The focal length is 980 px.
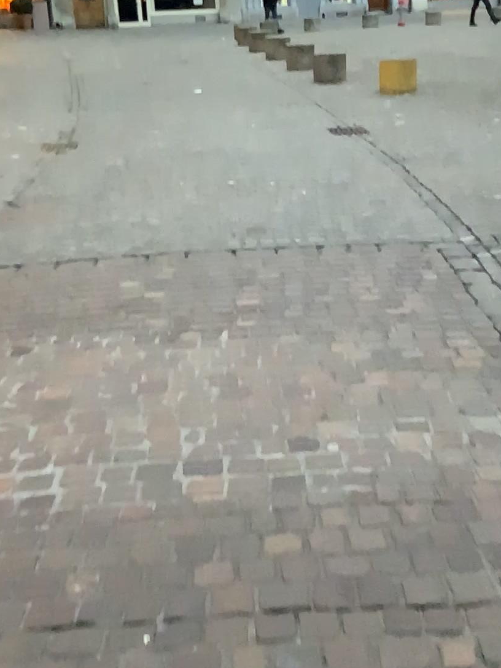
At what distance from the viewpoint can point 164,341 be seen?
405 centimetres

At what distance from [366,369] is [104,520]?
1324 mm

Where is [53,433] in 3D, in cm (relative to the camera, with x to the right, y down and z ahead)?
(-64, 32, 322)

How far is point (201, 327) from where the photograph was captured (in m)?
4.18

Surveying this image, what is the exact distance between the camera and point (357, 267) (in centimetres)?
486

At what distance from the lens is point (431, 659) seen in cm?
199

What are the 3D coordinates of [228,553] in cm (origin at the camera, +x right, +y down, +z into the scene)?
(-5, 54, 241)

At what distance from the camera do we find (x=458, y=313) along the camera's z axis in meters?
4.14

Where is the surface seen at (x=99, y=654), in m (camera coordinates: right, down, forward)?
(-0.31, 0.67, 2.07)

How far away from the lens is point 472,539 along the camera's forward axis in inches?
95.2

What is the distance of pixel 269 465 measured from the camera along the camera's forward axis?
9.44 feet

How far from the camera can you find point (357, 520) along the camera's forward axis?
2.53 m

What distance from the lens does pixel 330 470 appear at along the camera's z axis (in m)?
2.82
